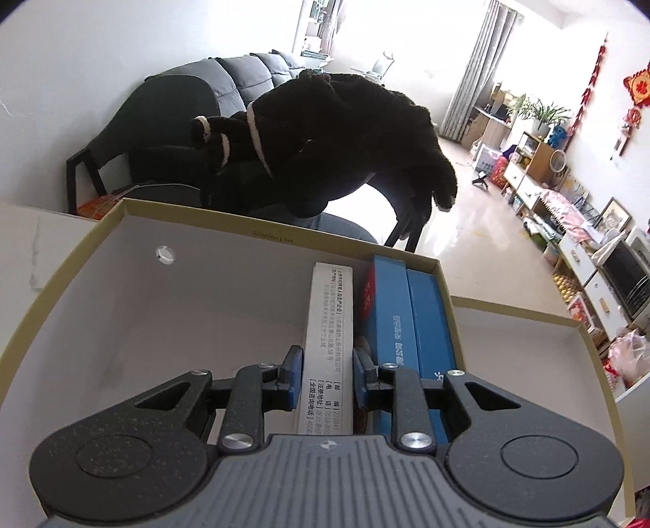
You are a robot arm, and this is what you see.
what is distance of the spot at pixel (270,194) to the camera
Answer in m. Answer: ~0.799 m
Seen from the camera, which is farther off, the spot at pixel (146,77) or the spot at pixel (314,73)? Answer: the spot at pixel (146,77)
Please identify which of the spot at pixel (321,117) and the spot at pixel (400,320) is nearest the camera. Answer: the spot at pixel (400,320)
